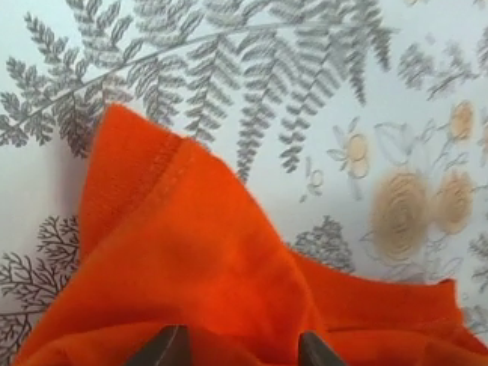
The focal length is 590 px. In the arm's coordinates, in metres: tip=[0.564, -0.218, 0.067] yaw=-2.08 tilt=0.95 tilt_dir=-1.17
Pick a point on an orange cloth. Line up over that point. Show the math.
Orange cloth: pixel (181, 247)
Spot straight below the gripper: (188, 322)
Gap right in the image ≈ -0.004 m
Gap up in the image ≈ 0.022 m
Image right, in the arm's axes = (cos(yaw), sin(yaw)) = (cos(-2.08), sin(-2.08)) = (-0.487, -0.873)
Image up, in the arm's axes = (-sin(yaw), cos(yaw)) = (0.873, -0.487)
Move = gap right × image right + gap up × image up = -0.004 × (-0.487, -0.873) + 0.022 × (0.873, -0.487) = (0.021, -0.007) m
New position = tip + move = (0.564, -0.218) + (0.021, -0.007) = (0.585, -0.225) m
Distance to move = √(0.021² + (-0.007)²) = 0.022 m
Lined up before the move (within 0.02 m)? 0.022 ≥ 0.02, so no
